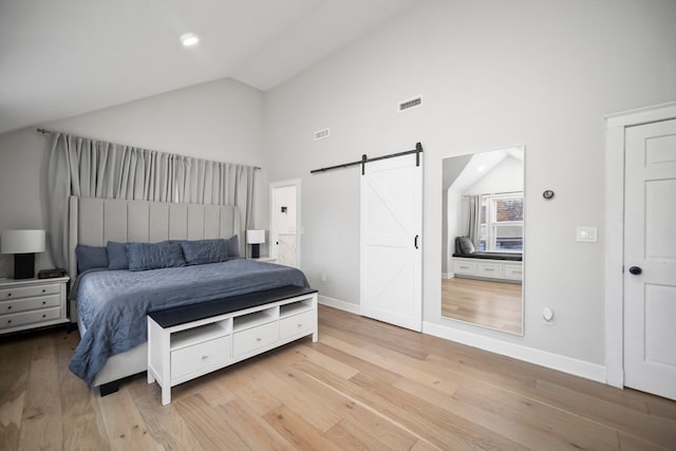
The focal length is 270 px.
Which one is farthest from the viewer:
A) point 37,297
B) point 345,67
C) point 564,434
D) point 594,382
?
point 345,67

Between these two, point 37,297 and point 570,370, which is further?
point 37,297

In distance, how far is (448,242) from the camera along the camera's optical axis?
119 inches

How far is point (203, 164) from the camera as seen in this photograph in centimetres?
455

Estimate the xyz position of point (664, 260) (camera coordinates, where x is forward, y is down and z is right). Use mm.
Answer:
(1971, 252, 2362)

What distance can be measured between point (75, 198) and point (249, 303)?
274 centimetres

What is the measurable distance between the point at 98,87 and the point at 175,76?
88cm

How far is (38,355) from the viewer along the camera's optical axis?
2.54 meters

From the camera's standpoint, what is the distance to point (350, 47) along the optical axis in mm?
3961

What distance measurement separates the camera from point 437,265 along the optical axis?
10.0 ft

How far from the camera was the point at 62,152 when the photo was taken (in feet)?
11.0

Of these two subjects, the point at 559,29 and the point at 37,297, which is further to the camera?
the point at 37,297

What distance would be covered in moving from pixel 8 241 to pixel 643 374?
5764 millimetres

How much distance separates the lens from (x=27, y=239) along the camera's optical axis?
2871mm

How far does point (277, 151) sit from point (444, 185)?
10.7 feet

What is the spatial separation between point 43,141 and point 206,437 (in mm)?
3938

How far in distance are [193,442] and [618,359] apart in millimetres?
3030

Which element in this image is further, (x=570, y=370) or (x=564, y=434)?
(x=570, y=370)

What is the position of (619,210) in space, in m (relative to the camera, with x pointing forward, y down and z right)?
(2.11, -0.11, 2.17)

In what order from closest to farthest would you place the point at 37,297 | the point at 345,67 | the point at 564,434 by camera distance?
the point at 564,434 < the point at 37,297 < the point at 345,67

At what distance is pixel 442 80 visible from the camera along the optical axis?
3.04m

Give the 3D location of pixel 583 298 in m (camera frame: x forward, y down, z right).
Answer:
(2.26, 0.60, 2.04)

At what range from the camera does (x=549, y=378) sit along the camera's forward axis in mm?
2223
